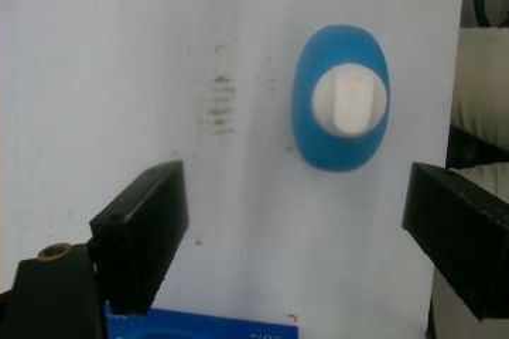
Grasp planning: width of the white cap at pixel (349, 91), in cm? 3.2 cm.
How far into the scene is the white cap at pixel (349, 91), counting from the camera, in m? 0.130 m.
